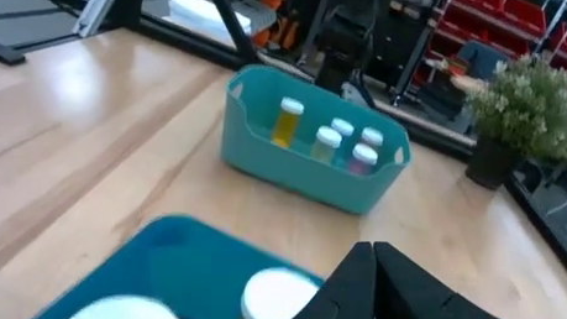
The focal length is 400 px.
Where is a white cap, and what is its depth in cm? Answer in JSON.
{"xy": [327, 136], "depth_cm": 42.0}
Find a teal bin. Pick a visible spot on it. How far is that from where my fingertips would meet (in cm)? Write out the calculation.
Where the fingertips would meet: at (370, 256), depth ≈ 10.9 cm
Teal bin: at (284, 166), depth ≈ 40.1 cm
Forward = object depth - fingertip depth = 40.1 - 10.9 = 29.2 cm
Right of the fingertips ≈ -5.7 cm
Down from the fingertips ≈ -4.1 cm
Distance = √(forward² + right² + down²) = √(29.2² + (-5.7)² + (-4.1)²) = 30.0 cm
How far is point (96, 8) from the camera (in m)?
0.582
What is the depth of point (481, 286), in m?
0.414
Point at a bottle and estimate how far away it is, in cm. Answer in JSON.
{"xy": [293, 108], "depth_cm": 45.4}
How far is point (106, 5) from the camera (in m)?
0.593
